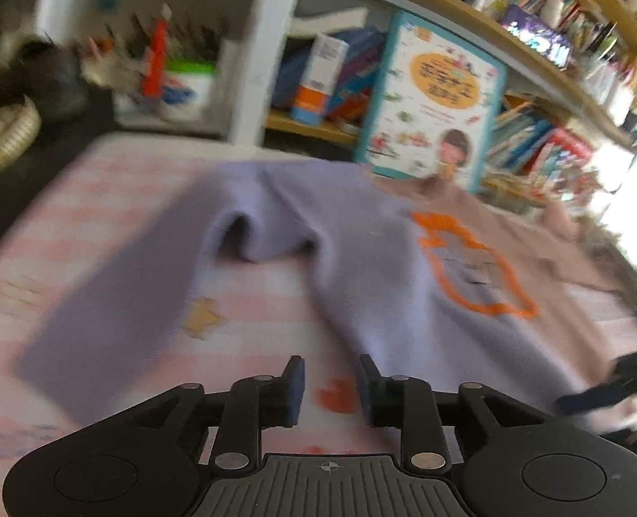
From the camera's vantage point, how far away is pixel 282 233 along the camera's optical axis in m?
0.276

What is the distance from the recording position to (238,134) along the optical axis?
0.457m

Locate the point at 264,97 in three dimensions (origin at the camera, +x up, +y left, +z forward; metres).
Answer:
(0.228, 0.077, 0.432)

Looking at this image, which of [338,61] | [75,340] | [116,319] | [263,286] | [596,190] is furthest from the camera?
[596,190]

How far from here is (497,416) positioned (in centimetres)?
7.2

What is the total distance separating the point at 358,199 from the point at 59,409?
342mm

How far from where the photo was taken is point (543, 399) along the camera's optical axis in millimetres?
198

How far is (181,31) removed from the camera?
49.3 centimetres

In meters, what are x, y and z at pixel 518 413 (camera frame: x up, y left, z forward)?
(-0.039, -0.051, 0.068)

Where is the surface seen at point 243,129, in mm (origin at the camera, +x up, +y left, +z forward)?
(189, 109, 454)

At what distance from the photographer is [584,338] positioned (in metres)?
0.292

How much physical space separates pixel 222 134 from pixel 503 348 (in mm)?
495

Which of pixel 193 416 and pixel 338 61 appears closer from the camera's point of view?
pixel 193 416

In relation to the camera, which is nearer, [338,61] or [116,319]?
[116,319]

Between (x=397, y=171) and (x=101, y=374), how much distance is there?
490 millimetres

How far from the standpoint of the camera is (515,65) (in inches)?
21.21

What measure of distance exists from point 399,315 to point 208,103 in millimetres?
454

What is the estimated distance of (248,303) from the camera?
223 millimetres

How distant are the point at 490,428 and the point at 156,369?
0.546 feet

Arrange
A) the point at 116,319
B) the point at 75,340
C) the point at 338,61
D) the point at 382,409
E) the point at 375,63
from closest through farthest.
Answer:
the point at 382,409 < the point at 75,340 < the point at 116,319 < the point at 338,61 < the point at 375,63

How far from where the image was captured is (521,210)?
2.107 ft

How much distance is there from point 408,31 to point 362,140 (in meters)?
0.208
